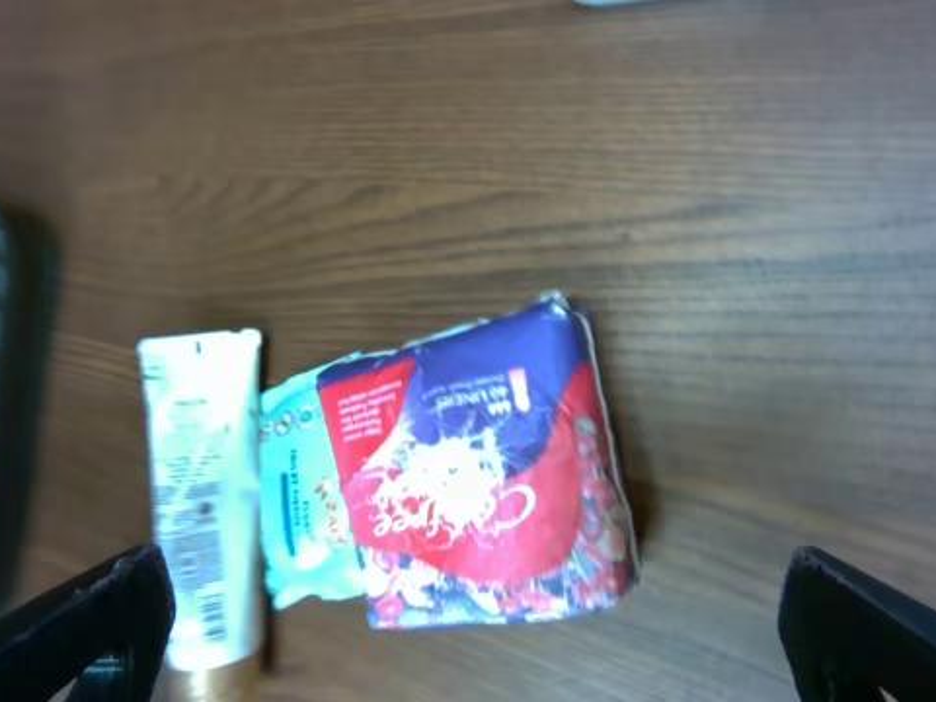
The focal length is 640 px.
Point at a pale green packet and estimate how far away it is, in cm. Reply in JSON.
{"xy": [307, 535], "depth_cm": 32.2}
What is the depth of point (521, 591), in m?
0.250
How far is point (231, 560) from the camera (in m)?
0.355
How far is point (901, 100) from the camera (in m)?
0.246
